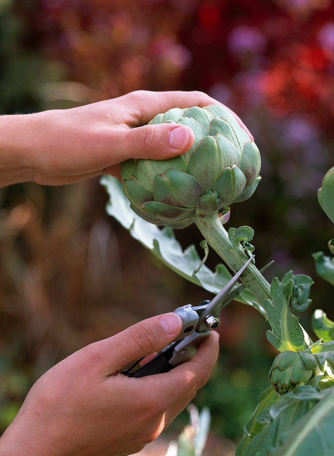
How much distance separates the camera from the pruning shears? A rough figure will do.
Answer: 41 centimetres.
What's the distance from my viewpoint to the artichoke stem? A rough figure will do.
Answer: 37 centimetres.
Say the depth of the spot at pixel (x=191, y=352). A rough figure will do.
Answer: 43 centimetres.
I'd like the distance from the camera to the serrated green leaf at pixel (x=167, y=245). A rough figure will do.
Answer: 46 centimetres.
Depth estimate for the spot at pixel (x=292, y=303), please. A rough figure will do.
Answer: 34 centimetres.
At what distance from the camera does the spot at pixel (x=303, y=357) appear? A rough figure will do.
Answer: 33 centimetres.
